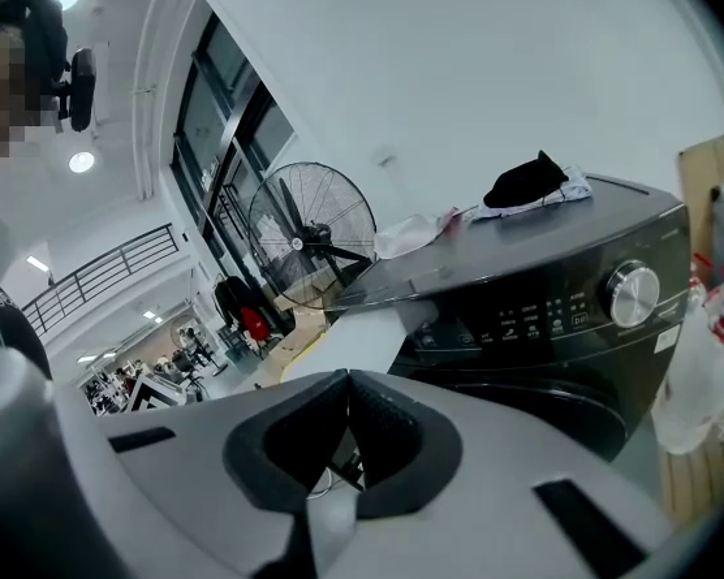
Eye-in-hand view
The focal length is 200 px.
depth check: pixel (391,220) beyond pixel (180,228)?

no

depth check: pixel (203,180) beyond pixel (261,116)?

yes

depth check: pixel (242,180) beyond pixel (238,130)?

yes

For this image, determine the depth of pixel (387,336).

Roughly 1.0 feet.

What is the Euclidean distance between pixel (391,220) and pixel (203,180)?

approx 10.1 feet

